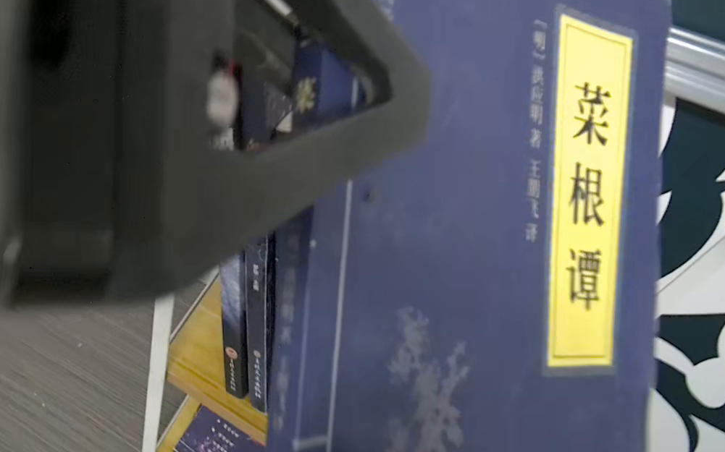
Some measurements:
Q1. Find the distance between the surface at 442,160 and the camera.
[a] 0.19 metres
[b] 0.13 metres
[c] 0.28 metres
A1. [b]

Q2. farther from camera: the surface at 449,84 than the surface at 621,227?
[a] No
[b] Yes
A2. [a]

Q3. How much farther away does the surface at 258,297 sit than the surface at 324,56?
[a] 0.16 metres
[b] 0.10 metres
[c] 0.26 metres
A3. [a]

